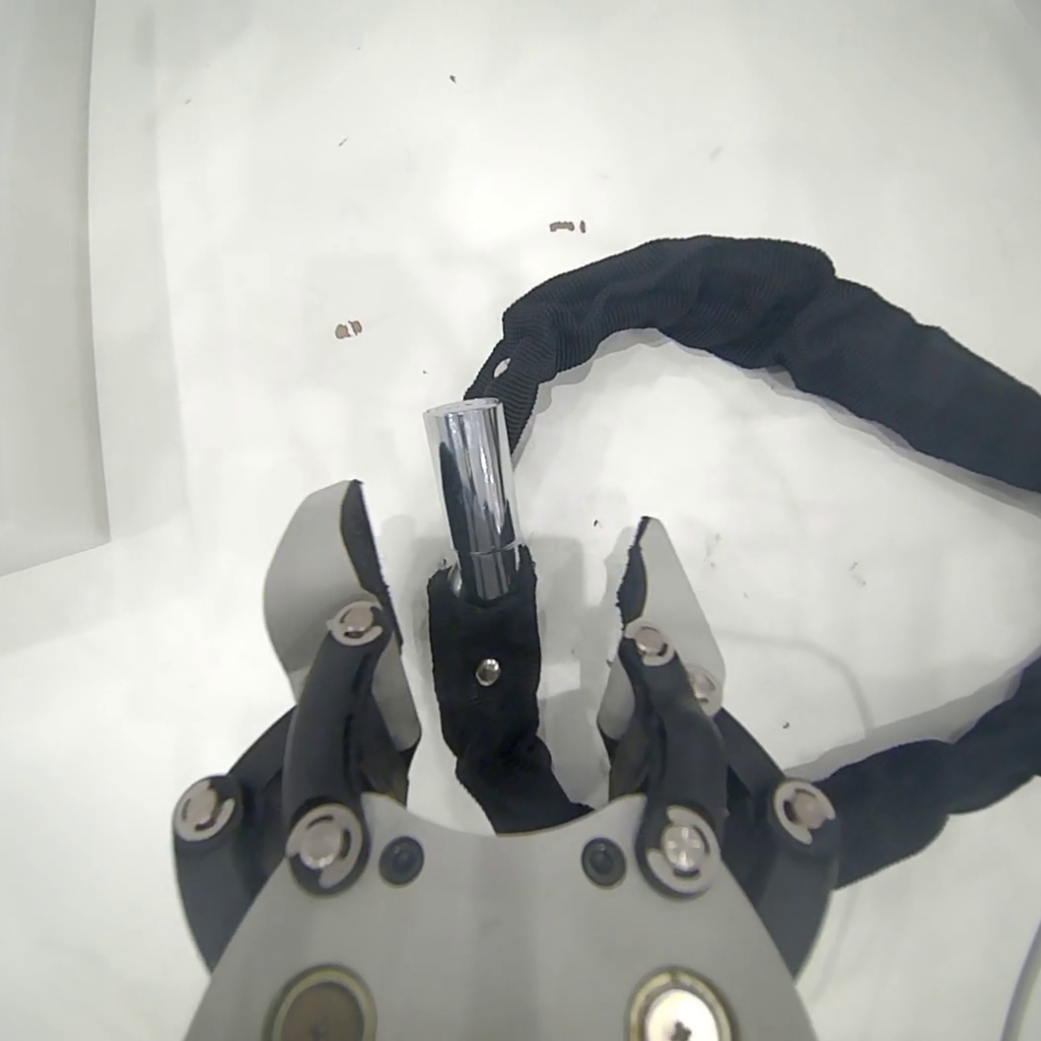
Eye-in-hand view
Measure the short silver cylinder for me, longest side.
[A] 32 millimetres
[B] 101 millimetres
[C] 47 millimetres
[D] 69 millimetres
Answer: C
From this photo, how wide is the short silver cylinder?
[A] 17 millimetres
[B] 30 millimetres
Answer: A
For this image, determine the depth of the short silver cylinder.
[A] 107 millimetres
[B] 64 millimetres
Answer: A
